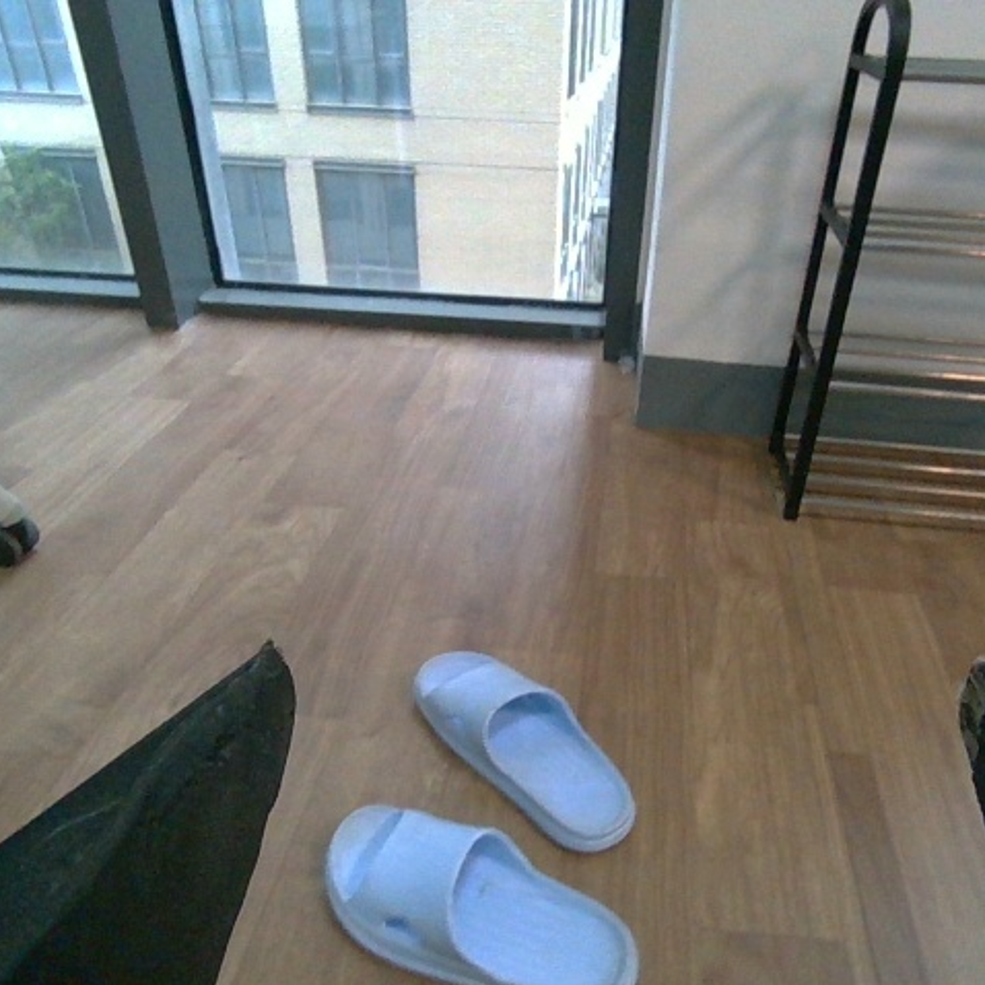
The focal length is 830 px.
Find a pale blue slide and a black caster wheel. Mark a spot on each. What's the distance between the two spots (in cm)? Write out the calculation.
Pale blue slide: pixel (435, 895), depth ≈ 55.3 cm
Black caster wheel: pixel (5, 545), depth ≈ 92.9 cm
Difference across the image ≈ 58.5 cm
Depth difference = 92.9 − 55.3 = 37.6 cm
Distance = √(difference across the image² + depth difference²) = √(58.5² + 37.6²) = 69.5 cm
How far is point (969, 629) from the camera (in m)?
0.867
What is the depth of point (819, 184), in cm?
101.3
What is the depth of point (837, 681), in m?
0.802
